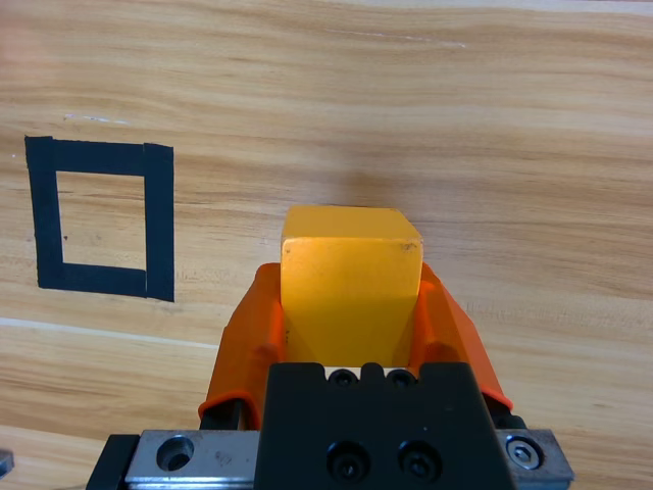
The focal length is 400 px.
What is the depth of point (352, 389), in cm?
7.8
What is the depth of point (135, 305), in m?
0.275
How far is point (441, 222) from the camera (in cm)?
23.9
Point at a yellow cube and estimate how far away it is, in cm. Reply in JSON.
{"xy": [348, 296], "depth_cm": 12.3}
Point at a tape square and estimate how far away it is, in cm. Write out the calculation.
Position in the image: (99, 218)
Endpoints: (99, 143), (99, 292)
Apparent span = 292 - 143 = 149 px
Real span ≈ 10.1 cm
Depth = focal length × real span / apparent span = 400 × 10.1 / 149 = 27.1 cm
